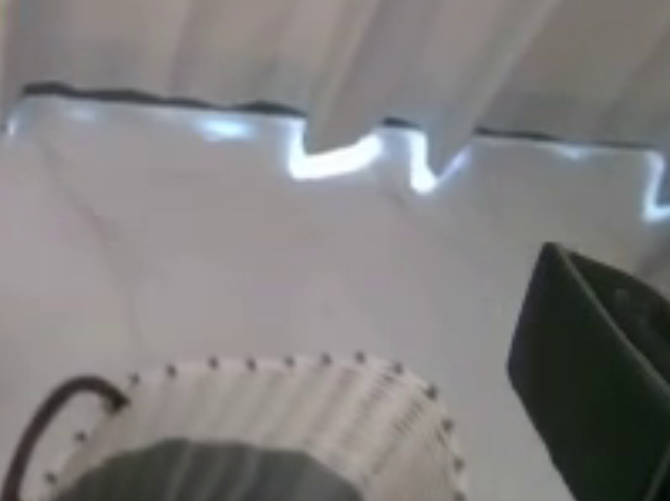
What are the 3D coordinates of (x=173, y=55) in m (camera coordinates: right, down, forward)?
(-0.222, -0.267, 1.509)

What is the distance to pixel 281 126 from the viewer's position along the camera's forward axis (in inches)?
64.21

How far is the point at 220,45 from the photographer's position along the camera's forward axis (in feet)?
4.946

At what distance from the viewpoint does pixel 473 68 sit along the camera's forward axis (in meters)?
1.572

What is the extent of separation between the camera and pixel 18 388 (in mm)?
1282

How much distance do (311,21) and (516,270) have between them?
45.4 centimetres

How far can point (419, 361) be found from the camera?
150.1 cm

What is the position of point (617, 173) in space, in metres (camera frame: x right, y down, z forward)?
(0.399, -0.111, 1.796)

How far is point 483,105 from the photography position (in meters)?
1.581

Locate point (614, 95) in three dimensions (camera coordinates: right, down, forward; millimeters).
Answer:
(376, -216, 1718)

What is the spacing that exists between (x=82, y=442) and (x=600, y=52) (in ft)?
3.493

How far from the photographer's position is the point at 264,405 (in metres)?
0.955

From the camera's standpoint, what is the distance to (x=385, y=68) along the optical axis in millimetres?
1545

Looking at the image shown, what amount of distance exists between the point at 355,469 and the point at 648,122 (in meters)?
0.948

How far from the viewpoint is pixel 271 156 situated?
1.603 metres
